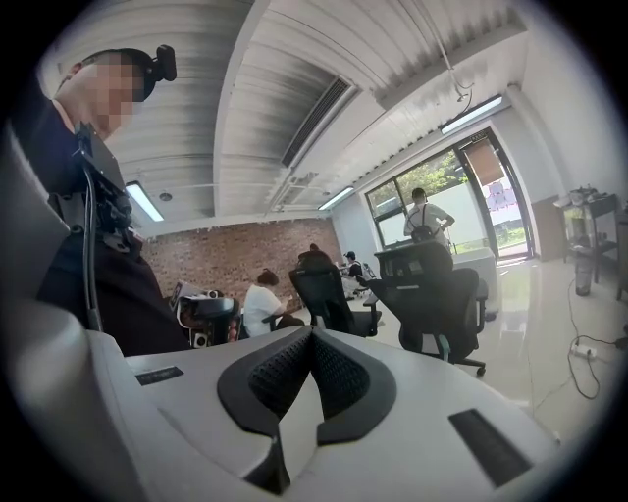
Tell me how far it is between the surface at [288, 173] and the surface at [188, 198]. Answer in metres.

3.20 metres

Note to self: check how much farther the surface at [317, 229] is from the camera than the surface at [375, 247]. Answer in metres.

1.08 metres

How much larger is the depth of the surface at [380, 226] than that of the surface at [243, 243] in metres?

0.96 metres

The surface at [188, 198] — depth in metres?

3.69 metres

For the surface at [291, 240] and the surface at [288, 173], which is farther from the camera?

the surface at [291, 240]

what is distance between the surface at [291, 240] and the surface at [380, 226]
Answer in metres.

3.99 metres

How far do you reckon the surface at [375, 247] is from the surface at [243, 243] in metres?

5.45 metres

